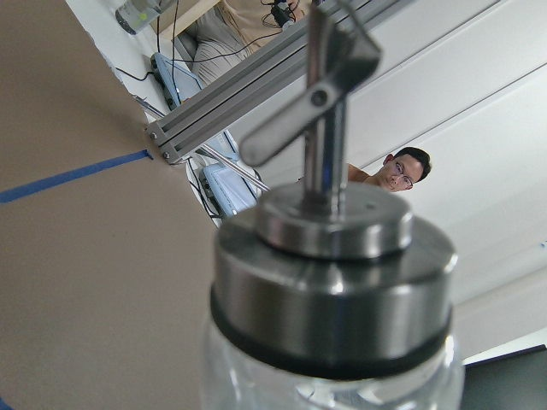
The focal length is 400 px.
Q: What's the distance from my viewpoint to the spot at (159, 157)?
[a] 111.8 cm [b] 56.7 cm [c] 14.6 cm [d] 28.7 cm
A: b
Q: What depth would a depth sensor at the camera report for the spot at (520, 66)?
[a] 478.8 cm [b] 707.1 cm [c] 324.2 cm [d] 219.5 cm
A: d
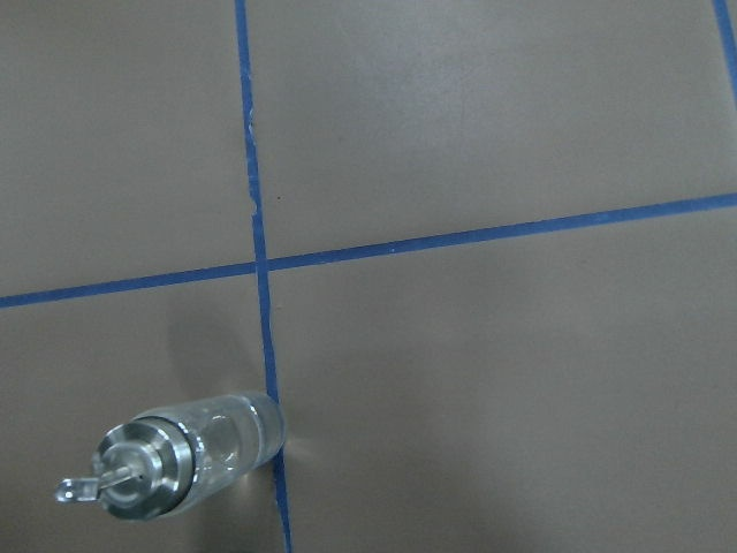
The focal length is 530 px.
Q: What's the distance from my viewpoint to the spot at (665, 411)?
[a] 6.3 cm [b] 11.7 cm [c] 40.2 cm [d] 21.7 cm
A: c
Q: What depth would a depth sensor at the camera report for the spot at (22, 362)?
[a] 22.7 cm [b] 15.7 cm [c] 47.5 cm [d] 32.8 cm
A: c
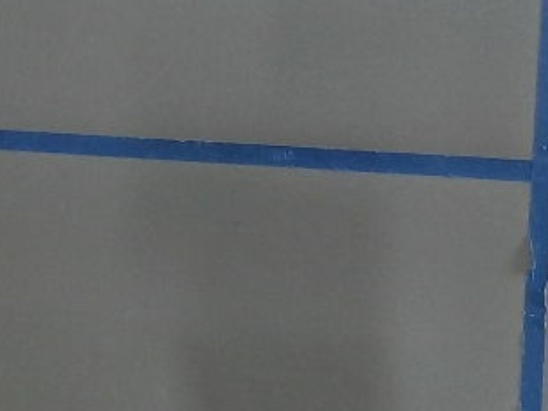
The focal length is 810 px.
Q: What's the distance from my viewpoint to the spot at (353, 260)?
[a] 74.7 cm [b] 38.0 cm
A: b
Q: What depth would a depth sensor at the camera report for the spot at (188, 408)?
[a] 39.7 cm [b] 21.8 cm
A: a
